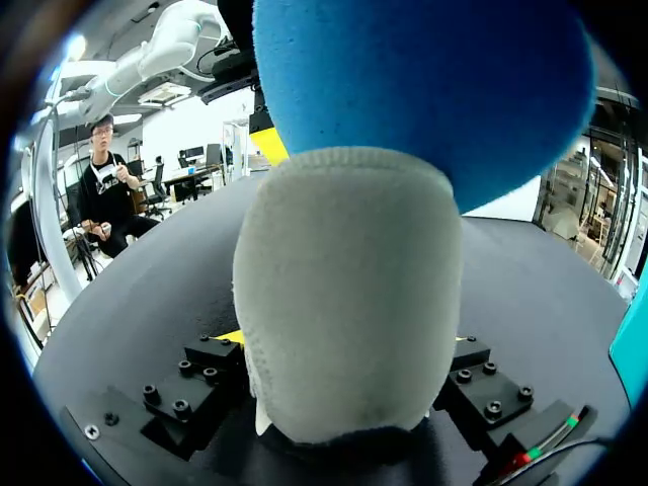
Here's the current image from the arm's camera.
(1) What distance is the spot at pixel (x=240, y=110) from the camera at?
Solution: Approx. 1.44m.
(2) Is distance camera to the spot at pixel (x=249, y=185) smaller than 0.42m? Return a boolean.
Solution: False
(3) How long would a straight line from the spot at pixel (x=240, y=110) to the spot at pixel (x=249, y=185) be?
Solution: Approx. 1.39m.
